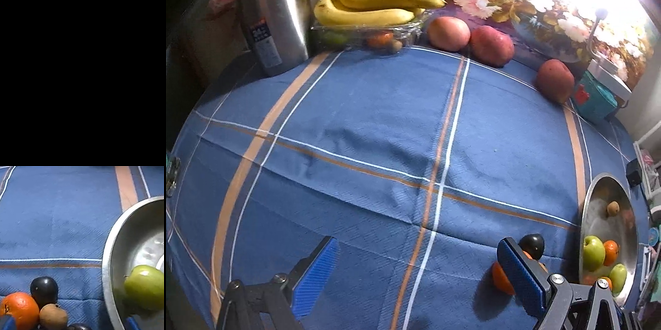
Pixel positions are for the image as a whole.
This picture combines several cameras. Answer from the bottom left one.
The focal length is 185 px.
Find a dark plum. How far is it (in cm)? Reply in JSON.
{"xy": [44, 291], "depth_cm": 17.2}
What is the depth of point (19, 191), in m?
0.276
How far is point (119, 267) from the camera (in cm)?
18.1
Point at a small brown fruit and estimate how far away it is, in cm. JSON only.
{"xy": [53, 317], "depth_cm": 15.8}
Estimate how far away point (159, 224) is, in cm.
21.2
